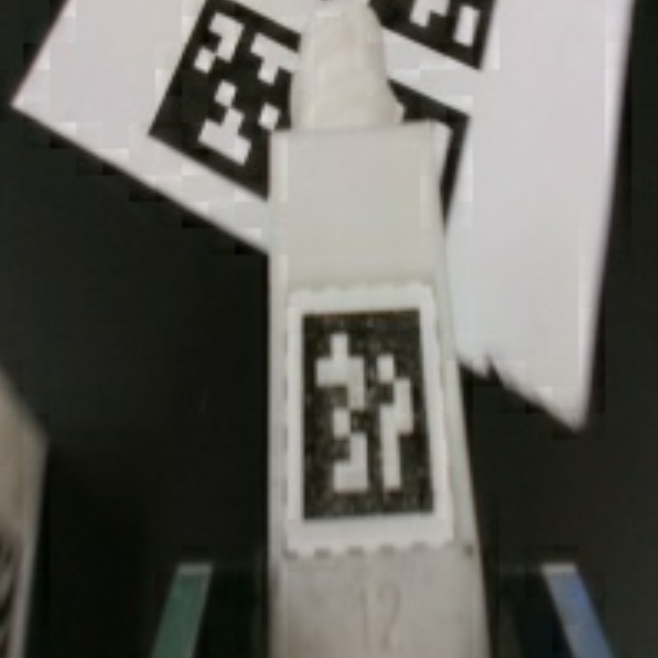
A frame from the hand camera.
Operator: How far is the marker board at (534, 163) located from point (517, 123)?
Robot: Approximately 0.011 m
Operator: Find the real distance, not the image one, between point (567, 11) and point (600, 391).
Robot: Approximately 0.095 m
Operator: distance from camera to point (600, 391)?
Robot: Approximately 0.159 m
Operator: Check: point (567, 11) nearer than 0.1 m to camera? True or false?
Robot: False
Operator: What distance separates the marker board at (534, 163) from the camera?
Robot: Approximately 0.184 m
